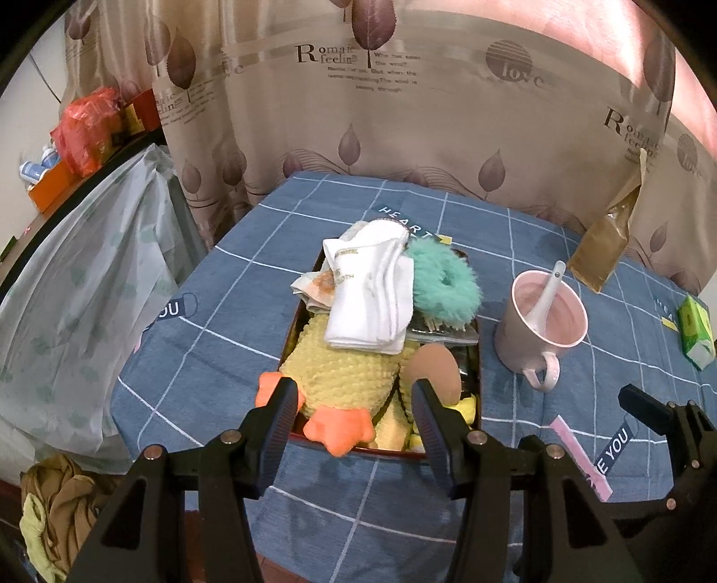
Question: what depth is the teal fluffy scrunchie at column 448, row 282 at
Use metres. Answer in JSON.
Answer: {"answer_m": 0.229}

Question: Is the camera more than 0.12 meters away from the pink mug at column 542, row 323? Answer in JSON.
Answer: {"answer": true}

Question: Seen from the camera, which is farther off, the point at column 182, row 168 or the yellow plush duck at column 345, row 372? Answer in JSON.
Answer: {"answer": "point at column 182, row 168"}

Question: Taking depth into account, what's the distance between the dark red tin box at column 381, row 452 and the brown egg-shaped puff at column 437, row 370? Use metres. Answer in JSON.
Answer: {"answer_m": 0.074}

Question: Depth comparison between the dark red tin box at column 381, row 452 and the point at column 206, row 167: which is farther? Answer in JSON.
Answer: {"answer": "point at column 206, row 167"}

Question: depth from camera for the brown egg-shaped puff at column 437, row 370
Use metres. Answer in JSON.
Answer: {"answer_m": 0.197}

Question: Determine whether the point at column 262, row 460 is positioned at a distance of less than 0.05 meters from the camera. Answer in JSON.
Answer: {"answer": false}

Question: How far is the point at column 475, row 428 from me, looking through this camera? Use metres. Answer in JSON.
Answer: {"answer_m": 0.189}

